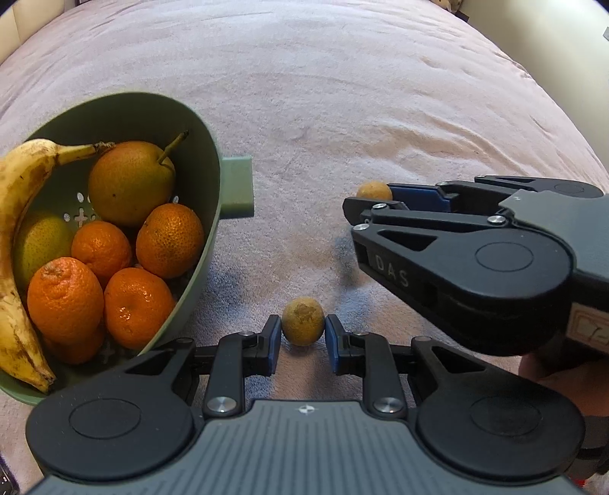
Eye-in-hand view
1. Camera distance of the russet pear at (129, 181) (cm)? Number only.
14.3
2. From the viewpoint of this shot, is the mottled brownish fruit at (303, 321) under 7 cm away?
no
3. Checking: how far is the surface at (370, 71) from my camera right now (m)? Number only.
0.323
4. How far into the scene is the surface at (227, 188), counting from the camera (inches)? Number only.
4.7
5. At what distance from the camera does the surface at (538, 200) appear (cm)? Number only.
8.2
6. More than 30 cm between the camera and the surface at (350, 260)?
no
